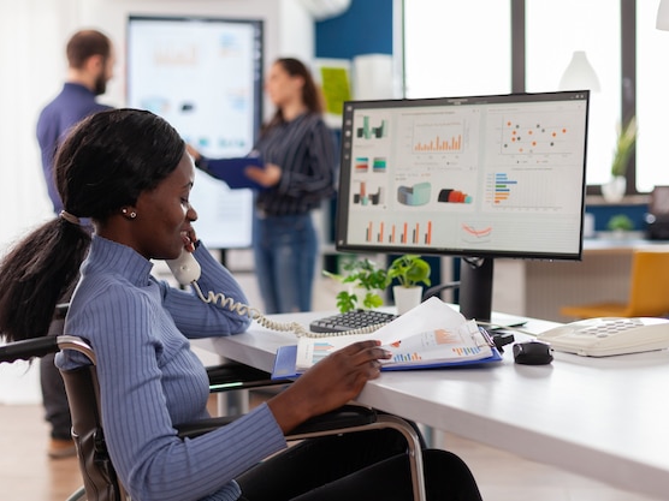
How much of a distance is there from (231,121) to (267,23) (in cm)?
52

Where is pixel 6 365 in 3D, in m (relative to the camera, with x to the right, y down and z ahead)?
(-1.53, 0.54, 4.41)

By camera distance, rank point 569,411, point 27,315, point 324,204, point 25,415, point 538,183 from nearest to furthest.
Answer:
point 569,411
point 27,315
point 538,183
point 25,415
point 324,204

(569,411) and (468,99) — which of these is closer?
(569,411)

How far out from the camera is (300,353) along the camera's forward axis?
1.58 m

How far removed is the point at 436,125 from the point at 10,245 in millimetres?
915

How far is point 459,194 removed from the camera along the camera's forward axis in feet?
6.47

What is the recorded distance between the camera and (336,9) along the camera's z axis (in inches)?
206

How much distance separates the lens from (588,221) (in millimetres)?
5209

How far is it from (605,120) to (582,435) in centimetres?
468

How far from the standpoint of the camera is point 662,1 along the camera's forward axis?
254 cm

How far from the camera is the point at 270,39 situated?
14.5ft

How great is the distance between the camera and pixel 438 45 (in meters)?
5.69

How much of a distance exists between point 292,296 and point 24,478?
1315mm

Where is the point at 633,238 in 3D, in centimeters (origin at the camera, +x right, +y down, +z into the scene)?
(159, -6, 502)

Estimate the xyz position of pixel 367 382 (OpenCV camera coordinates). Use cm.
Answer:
(5, 20, 140)

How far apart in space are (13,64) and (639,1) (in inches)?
135

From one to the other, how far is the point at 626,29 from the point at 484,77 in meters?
0.85

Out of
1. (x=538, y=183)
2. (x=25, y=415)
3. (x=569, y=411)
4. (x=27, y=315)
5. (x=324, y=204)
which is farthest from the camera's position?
(x=324, y=204)

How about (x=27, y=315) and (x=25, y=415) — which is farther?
(x=25, y=415)

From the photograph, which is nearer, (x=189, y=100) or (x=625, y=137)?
(x=189, y=100)

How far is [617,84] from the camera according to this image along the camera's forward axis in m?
5.44

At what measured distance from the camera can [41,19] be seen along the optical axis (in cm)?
433
